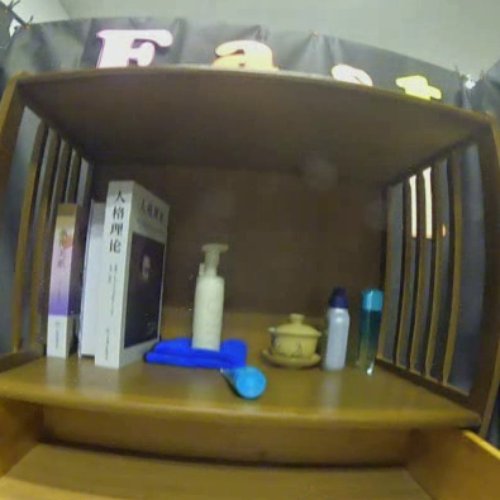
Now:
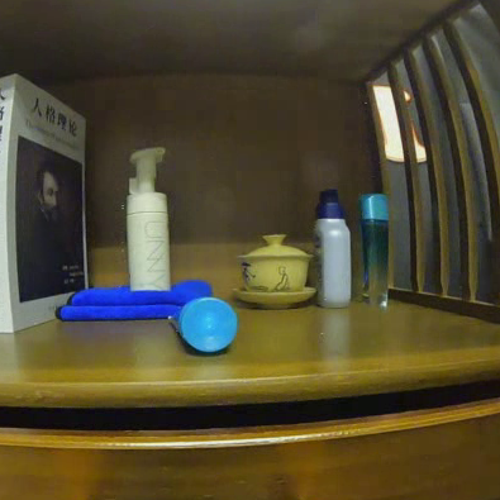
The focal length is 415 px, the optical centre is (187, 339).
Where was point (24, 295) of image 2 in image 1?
[126, 344]
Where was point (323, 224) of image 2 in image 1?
[332, 312]
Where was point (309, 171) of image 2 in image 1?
[330, 258]
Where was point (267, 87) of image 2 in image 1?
[310, 191]
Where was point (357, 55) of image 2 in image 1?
[382, 171]
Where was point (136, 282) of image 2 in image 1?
[197, 341]
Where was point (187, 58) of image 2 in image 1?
[252, 164]
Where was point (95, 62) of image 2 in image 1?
[181, 159]
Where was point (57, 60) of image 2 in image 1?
[153, 154]
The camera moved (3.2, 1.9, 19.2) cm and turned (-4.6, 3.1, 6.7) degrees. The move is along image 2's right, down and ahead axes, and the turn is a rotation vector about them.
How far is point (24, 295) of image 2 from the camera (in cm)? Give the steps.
Match in image 1: (126, 344)
Lens distortion: too large to triangulate
Depth by eye ≈ 34.2 cm
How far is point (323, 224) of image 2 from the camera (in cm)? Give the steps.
Match in image 1: (332, 312)
Lens distortion: too large to triangulate
Depth by eye ≈ 39.6 cm
